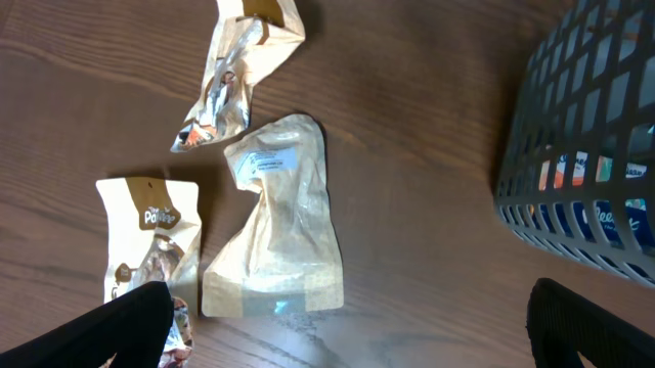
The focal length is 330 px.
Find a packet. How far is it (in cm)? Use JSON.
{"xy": [273, 274], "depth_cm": 36.1}
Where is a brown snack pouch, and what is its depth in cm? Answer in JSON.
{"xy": [154, 219], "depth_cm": 39.1}
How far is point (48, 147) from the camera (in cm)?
42.3
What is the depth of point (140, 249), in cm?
39.5
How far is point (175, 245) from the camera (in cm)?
35.9
